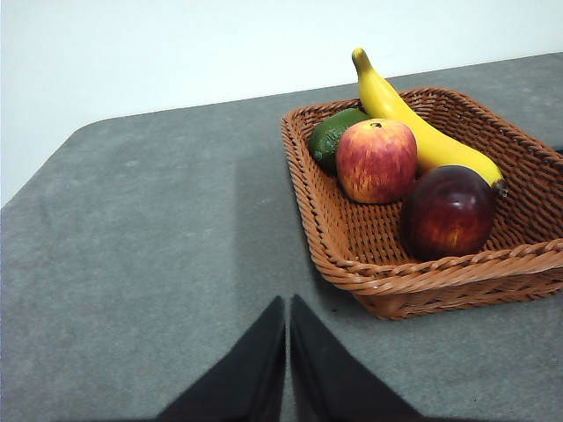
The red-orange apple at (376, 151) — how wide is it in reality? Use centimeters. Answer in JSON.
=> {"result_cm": 6.6}
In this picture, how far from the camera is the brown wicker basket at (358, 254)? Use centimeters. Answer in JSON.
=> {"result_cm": 30.5}
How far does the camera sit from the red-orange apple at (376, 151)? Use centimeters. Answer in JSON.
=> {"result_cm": 32.0}
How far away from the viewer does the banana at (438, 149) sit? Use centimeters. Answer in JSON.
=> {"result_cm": 35.0}
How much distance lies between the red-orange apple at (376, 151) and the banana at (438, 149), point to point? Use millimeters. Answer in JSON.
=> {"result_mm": 68}
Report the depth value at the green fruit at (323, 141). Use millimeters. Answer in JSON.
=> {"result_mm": 385}
